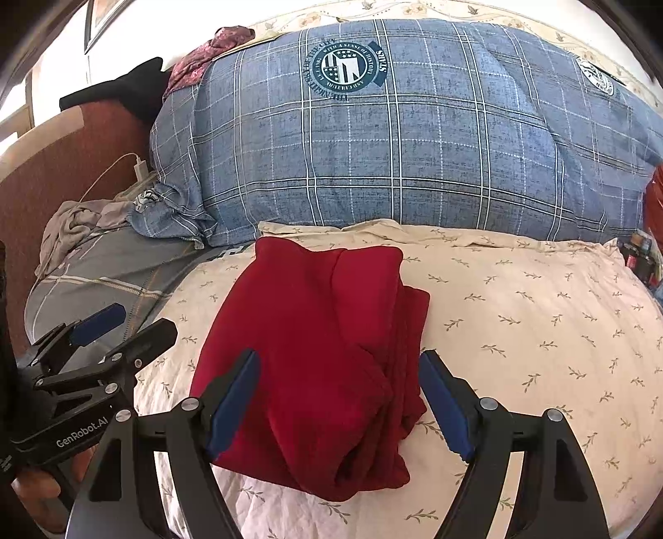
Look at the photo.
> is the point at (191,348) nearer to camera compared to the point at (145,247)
yep
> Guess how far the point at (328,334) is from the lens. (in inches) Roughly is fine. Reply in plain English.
7 in from the camera.
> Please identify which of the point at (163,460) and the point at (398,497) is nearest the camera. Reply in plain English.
The point at (398,497) is closer.
